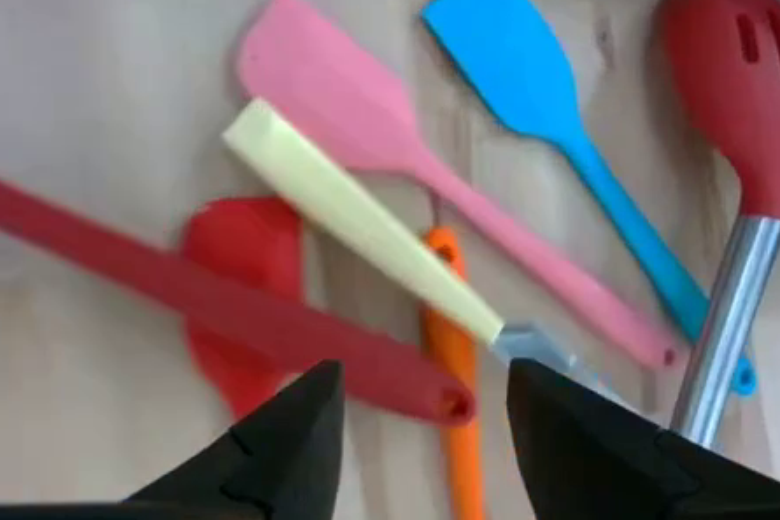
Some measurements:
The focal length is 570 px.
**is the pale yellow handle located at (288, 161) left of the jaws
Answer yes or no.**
yes

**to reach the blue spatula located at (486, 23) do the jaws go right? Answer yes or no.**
yes

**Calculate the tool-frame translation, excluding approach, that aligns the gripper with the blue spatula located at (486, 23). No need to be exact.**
It's 2 cm right and 7 cm up.

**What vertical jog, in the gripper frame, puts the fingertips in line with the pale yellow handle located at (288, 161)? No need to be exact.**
Move 3 cm up.

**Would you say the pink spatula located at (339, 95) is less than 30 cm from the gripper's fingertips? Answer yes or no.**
yes

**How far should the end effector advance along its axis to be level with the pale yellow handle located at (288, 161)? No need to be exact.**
8 cm ahead.

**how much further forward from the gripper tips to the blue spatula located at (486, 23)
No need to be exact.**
Close to 12 cm.

